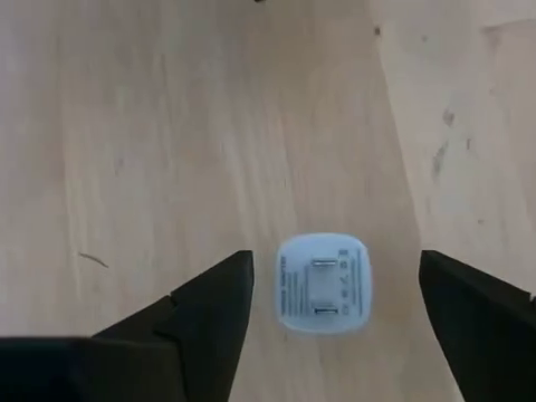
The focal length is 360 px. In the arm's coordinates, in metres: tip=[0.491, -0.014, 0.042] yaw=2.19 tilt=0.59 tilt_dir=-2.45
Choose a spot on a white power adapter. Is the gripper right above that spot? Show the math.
White power adapter: pixel (323, 283)
Where the gripper would land: (336, 264)
Offset right in the picture ≈ -0.004 m
Offset up in the picture ≈ -0.006 m
Picture right, in the arm's axes = (cos(yaw), sin(yaw)) = (cos(2.19), sin(2.19)) = (-0.580, 0.814)
Picture up, in the arm's axes = (-sin(yaw), cos(yaw)) = (-0.814, -0.580)
Move = offset right × picture right + offset up × picture up = -0.004 × (-0.580, 0.814) + (-0.006) × (-0.814, -0.580) = (0.007, 0.000) m
Target = tip + move = (0.491, -0.014) + (0.007, 0.000) = (0.498, -0.014) m
Length of the move = √(0.007² + 0.000²) = 0.007 m
Lined up (within 0.02 m)? 0.007 < 0.02, so yes
